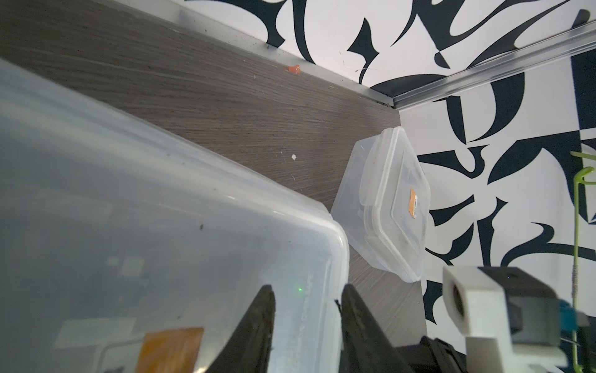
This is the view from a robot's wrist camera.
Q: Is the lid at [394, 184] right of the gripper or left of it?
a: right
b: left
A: a
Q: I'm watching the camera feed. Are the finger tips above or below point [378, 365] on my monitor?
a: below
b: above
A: b
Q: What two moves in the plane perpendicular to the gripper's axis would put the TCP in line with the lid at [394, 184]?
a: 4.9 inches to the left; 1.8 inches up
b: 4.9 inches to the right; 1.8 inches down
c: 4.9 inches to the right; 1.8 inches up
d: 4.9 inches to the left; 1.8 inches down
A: b
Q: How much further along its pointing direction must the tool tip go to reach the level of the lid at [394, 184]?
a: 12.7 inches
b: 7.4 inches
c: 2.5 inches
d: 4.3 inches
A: b
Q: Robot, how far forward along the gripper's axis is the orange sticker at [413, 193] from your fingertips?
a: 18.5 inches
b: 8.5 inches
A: b
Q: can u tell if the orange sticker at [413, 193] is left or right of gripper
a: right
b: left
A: a
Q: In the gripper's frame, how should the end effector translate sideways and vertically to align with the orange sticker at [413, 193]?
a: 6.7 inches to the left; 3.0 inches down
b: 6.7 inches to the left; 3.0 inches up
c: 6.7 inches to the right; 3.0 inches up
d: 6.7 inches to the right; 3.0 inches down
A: d
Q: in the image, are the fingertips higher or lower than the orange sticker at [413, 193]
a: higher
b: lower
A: b
